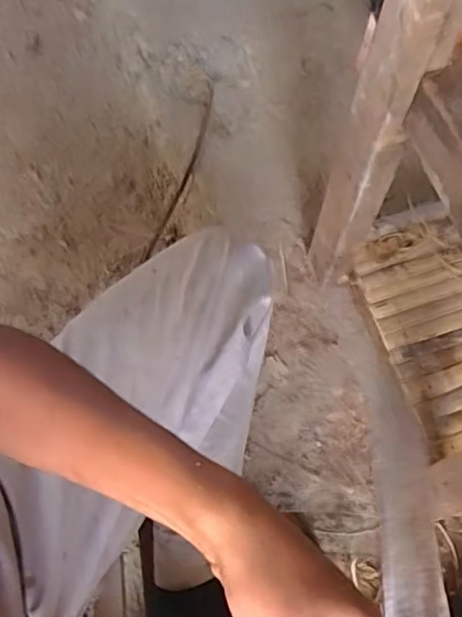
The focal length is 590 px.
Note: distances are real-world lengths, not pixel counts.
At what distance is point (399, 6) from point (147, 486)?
1.328ft

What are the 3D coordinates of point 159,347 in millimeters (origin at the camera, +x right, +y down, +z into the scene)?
(-70, 41, 586)

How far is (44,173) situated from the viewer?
3.312 feet

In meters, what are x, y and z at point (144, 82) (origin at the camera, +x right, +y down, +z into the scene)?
(-0.148, -0.379, 1.049)

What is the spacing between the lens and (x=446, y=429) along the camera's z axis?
743 millimetres

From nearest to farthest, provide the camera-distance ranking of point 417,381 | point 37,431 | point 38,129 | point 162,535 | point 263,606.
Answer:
point 263,606 < point 37,431 < point 162,535 < point 417,381 < point 38,129

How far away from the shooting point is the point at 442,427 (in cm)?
74.6

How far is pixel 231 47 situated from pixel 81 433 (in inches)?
37.26

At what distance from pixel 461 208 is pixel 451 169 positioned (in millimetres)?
33

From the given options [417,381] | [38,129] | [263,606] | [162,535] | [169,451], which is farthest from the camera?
[38,129]

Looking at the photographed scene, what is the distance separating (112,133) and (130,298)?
52.7 centimetres

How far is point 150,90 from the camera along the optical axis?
104.0 centimetres

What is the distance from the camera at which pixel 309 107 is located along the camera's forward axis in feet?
3.370

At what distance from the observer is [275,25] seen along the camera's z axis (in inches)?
42.67

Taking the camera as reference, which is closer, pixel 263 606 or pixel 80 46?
pixel 263 606

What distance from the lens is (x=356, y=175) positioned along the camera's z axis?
25.13 inches

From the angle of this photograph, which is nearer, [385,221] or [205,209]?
[385,221]

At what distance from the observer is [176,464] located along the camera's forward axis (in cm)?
30.7

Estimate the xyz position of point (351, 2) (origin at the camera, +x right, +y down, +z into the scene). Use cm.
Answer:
(22.0, -55.4, 114.2)

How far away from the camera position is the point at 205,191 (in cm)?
95.2

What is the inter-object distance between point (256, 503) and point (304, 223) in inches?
26.44

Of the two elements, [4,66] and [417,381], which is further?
[4,66]
